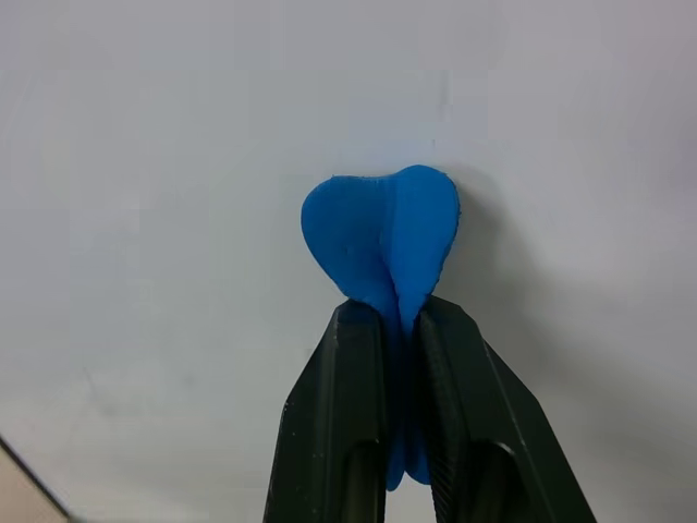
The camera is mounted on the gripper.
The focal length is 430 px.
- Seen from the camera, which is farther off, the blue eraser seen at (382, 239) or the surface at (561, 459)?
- The blue eraser seen at (382, 239).
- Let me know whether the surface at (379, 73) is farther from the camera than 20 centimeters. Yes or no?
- No.
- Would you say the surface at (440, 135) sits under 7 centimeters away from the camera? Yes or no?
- No.
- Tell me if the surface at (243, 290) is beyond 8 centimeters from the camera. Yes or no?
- Yes.
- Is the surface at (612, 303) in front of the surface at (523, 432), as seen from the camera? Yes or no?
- No.
